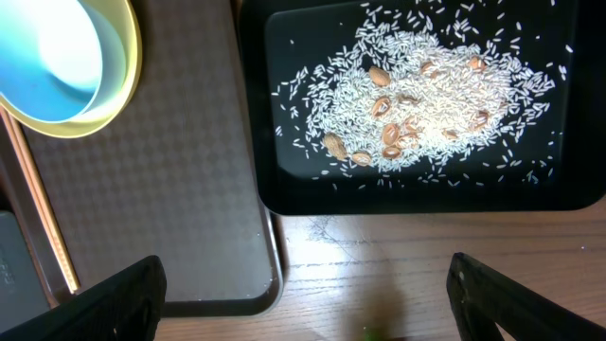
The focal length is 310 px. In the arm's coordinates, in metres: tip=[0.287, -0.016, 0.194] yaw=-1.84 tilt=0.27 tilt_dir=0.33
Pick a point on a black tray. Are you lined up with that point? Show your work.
Black tray: at (276, 20)
Spot straight below the gripper: (334, 162)
Error right in the picture ≈ -0.055 m
Error up in the picture ≈ 0.127 m
Picture right, in the arm's axes = (cos(yaw), sin(yaw)) = (cos(-1.84), sin(-1.84)) = (-0.266, -0.964)
Picture up, in the arm's axes = (-sin(yaw), cos(yaw)) = (0.964, -0.266)
Move = error right × picture right + error up × picture up = -0.055 × (-0.266, -0.964) + 0.127 × (0.964, -0.266) = (0.137, 0.019) m
New position = tip + move = (0.287, -0.016) + (0.137, 0.019) = (0.424, 0.003) m
Distance to move = √(0.137² + 0.019²) = 0.138 m
Lined up (within 0.02 m)? 0.138 ≥ 0.02, so no
